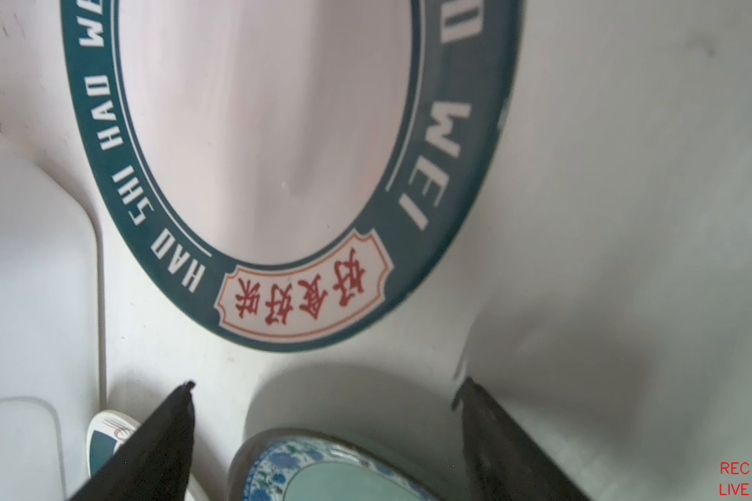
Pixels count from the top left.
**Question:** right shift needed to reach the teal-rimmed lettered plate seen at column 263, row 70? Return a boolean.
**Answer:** false

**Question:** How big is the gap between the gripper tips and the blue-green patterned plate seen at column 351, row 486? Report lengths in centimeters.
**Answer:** 5.6 centimetres in a straight line.

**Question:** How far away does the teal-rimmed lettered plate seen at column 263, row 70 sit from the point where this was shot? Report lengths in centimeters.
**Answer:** The camera is 11.6 centimetres from the teal-rimmed lettered plate seen at column 263, row 70.

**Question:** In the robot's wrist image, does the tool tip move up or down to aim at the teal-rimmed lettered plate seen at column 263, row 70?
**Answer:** Nudge it up.

